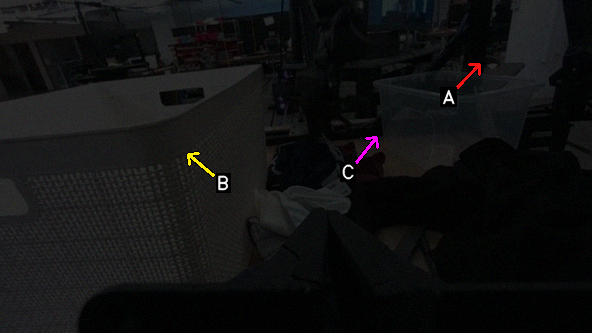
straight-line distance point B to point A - 73.4cm
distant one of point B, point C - point C
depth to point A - 68.8cm
